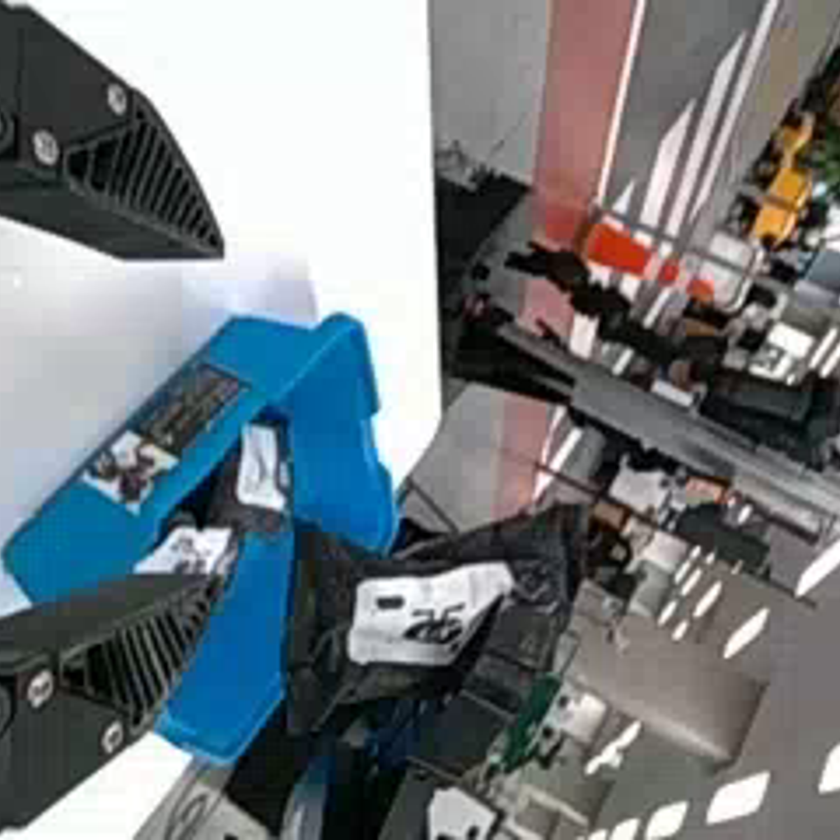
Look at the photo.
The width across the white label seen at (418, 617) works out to 5.2 centimetres.
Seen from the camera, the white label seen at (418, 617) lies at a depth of 31.0 centimetres.
